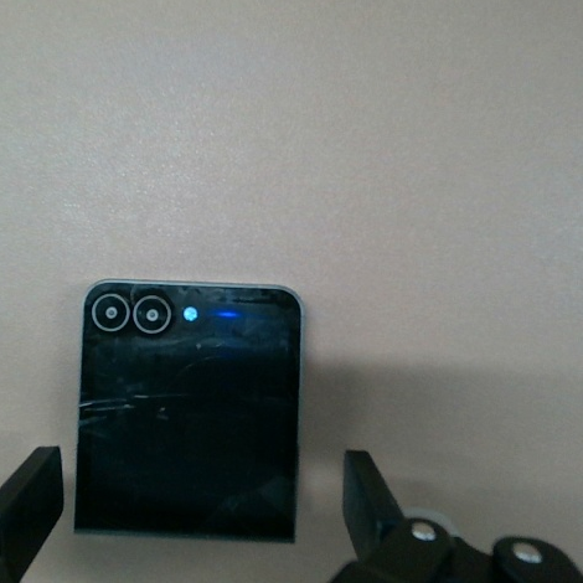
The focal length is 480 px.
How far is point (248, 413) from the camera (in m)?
0.16
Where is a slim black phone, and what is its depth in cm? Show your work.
Location: (192, 365)
Endpoints: (184, 535), (195, 282)
Span in the image = √((195 − 184)² + (535 − 282)²) = 253 px
Physical span ≈ 8.3 cm
Distance from the camera = focal length × physical span ÷ span in the image = 480 × 8.3 ÷ 253 = 15.7 cm
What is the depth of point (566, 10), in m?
0.17
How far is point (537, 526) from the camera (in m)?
0.17
